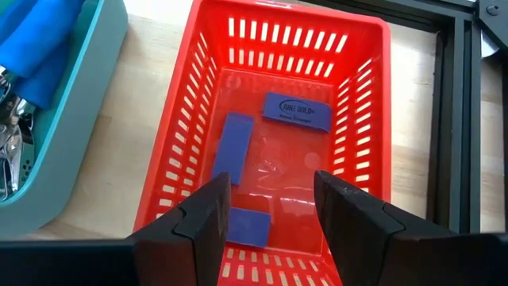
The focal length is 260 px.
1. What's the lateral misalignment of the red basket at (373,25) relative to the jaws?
Right: 61 mm.
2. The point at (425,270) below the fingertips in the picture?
Yes.
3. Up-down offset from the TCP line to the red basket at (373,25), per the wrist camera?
Up: 67 mm.
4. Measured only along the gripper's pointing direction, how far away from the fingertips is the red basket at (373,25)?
72 mm.
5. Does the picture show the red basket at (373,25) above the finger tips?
Yes.
